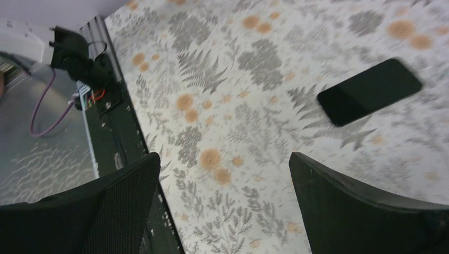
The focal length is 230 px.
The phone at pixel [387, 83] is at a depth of 0.368 m.
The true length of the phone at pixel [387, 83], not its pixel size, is 0.144 m.
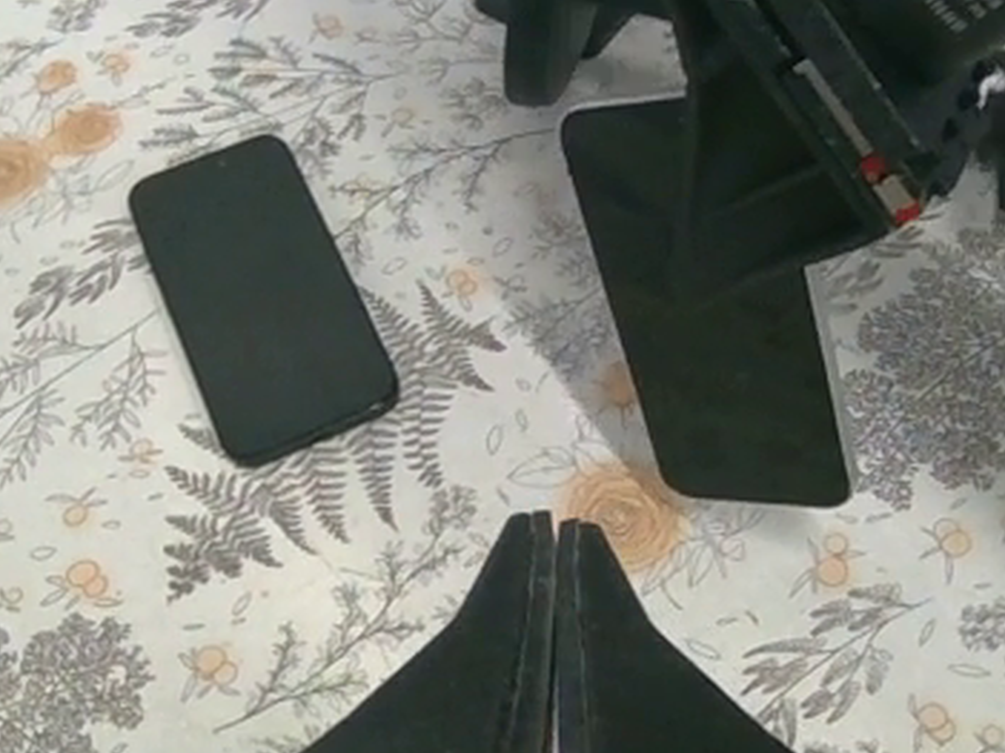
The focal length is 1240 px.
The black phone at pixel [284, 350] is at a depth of 0.480 m.
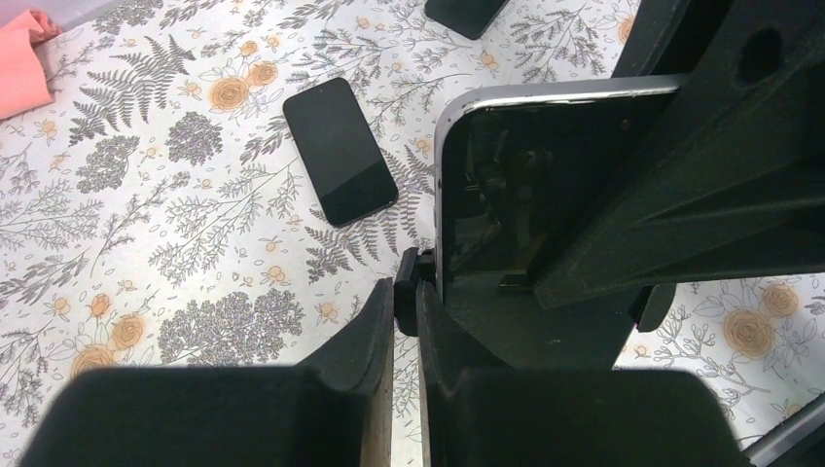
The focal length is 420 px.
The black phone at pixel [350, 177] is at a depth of 0.393 m.
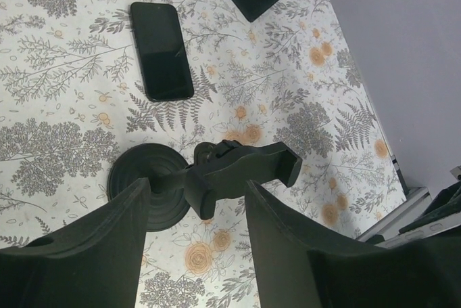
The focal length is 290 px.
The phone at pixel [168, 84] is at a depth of 0.409 m.
